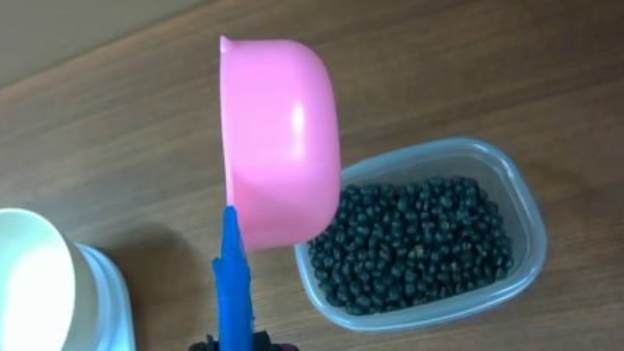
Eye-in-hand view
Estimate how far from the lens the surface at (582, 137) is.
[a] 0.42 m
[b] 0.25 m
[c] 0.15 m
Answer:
[a] 0.42 m
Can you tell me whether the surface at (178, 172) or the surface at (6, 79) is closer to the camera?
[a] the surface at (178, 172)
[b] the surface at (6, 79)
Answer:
[a] the surface at (178, 172)
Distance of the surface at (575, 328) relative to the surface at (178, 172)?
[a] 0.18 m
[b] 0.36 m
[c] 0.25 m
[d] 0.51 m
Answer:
[b] 0.36 m
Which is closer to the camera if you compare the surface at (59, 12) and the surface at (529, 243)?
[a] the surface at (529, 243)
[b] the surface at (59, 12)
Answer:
[a] the surface at (529, 243)
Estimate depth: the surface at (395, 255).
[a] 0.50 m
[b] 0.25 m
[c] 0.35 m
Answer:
[c] 0.35 m
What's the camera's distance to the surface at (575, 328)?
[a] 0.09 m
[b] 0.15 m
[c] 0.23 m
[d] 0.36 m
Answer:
[d] 0.36 m
